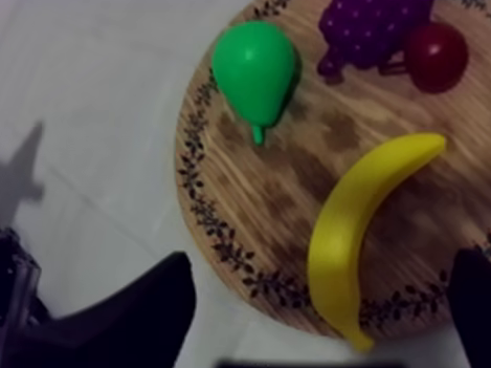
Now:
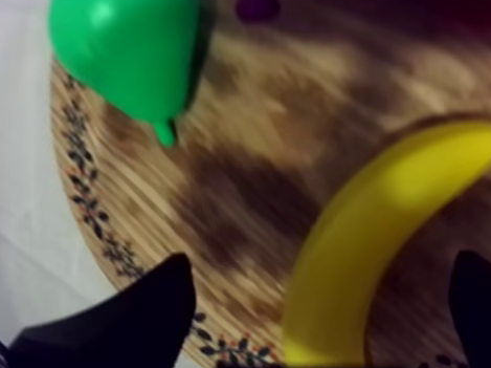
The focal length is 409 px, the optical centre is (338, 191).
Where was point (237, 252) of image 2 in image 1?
[286, 212]
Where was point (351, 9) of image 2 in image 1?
[372, 82]
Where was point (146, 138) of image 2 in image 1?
[242, 141]
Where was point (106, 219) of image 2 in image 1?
[201, 186]
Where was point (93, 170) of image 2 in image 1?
[201, 154]
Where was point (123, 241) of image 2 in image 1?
[209, 201]
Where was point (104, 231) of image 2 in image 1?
[197, 193]
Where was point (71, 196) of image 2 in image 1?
[179, 170]
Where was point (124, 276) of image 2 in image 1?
[201, 225]
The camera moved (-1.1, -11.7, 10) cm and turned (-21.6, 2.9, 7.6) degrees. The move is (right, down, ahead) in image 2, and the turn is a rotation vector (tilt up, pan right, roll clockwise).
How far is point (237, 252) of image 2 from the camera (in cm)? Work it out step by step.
In image 1: (286, 212)
Lens distortion: small
With the camera's turn undone = (286, 212) rotated by (21.6, -2.9, -7.6) degrees = (254, 62)
Disparity in y = 62 - 252 = -190 px
Pixels from centre = 62 - 191 = -129 px
Depth = (focal length * move down - pixels from centre * move ahead) / disparity = (409 * (-11.7) - (-129) * 10) / (-190) = (-4785.3 - (-1290)) / (-190) = -3495.3 / (-190) = 18.4 cm
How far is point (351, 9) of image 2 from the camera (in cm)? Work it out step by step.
In image 1: (372, 82)
Lens distortion: too large to triangulate
Estimated depth: about 14.8 cm
